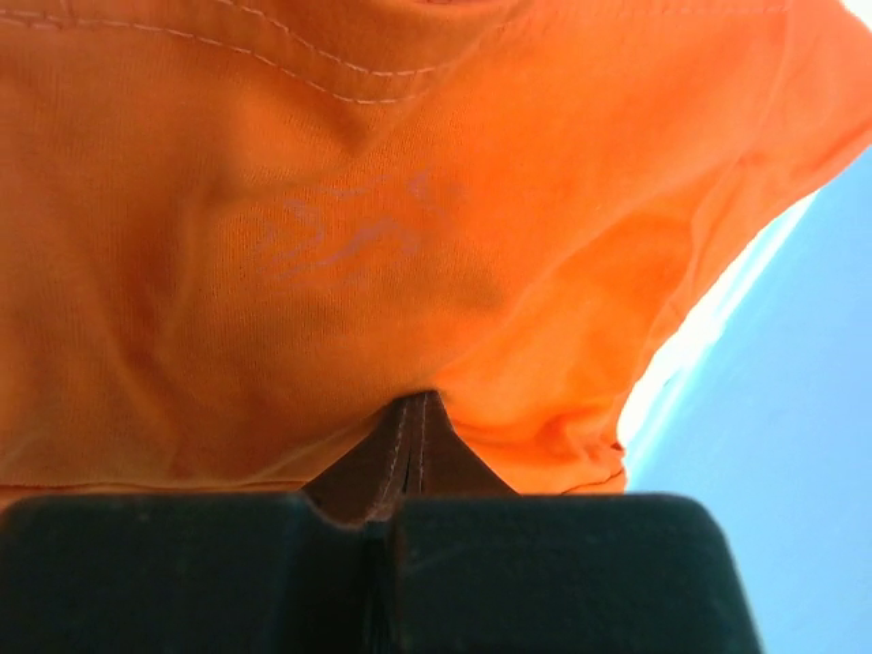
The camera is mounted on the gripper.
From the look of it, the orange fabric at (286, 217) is 0.108m from the camera.
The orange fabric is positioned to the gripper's left.
